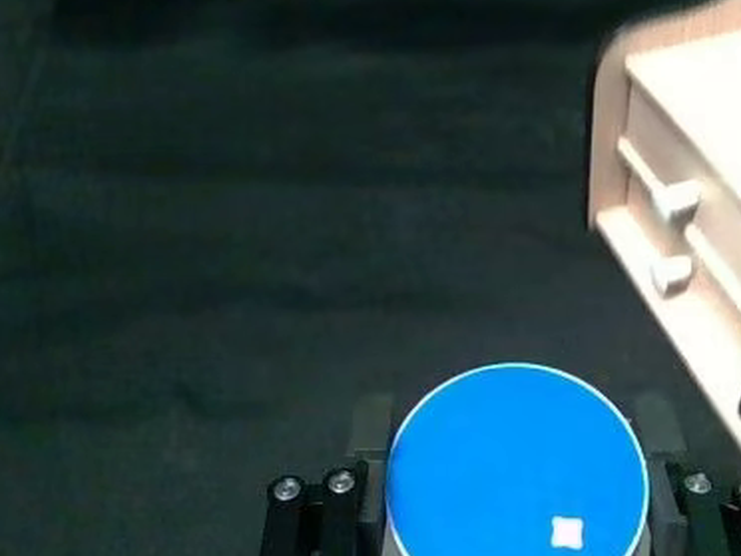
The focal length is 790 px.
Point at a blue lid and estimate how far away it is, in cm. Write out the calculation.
Pixel: (518, 485)
Edges: (388, 478), (643, 472)
Apparent span = √((643 - 388)² + (478 - 472)²) = 255 px
True span ≈ 4.7 cm
Distance = focal length × true span / apparent span = 790 × 4.7 / 255 = 14.6 cm
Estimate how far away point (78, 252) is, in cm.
34.3
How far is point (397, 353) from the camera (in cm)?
29.6
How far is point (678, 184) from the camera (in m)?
0.277
